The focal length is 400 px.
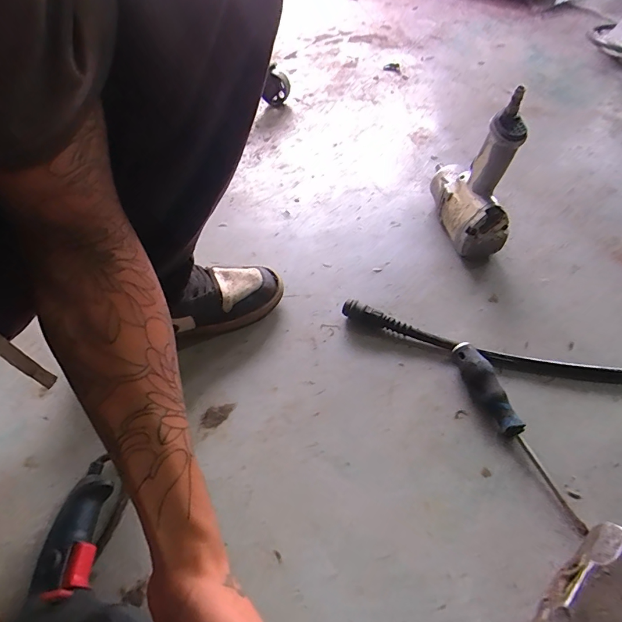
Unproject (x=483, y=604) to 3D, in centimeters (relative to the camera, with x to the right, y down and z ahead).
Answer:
(15.0, 25.4, 34.5)

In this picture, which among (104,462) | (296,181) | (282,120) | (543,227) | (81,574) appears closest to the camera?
(81,574)

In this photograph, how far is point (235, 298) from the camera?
0.53 m

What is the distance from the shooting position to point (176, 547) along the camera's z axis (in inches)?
10.01

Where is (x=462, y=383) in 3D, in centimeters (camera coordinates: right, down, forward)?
(17.8, 8.5, 46.9)

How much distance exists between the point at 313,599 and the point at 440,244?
1.612 ft

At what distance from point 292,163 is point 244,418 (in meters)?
0.54

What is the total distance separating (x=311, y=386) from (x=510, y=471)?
0.756ft

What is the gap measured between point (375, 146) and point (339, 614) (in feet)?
2.48

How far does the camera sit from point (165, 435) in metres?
0.27

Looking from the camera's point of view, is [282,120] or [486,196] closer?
[486,196]

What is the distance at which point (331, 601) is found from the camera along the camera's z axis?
356 mm

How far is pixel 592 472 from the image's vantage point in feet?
1.33

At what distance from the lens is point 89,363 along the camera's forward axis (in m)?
0.27

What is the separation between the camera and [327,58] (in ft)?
3.59

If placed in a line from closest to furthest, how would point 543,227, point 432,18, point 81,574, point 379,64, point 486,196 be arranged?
point 81,574, point 486,196, point 543,227, point 379,64, point 432,18

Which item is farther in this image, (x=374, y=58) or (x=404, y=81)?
(x=374, y=58)

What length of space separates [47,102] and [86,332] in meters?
0.14

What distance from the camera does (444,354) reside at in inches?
19.66

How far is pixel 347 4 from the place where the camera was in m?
1.40

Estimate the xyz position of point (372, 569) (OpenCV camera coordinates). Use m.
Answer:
(0.057, 0.239, 0.368)

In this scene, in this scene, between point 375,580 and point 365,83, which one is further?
point 365,83

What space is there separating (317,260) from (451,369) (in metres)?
0.25
